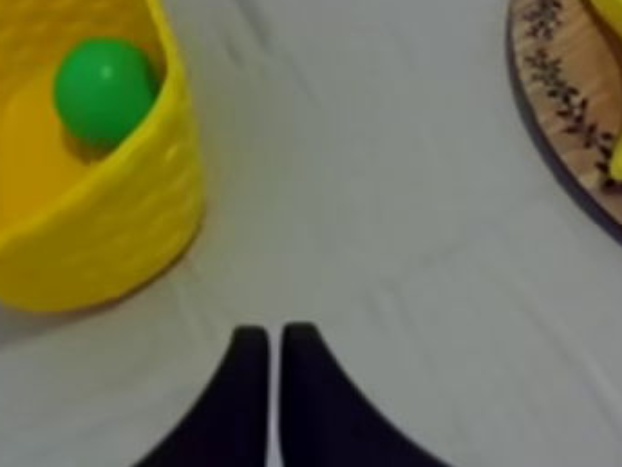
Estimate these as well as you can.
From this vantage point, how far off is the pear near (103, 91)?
395 mm
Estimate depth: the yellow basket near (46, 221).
306 mm
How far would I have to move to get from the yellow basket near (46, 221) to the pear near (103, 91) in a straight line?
119 mm
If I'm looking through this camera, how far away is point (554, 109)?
380 mm
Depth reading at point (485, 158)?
393 mm
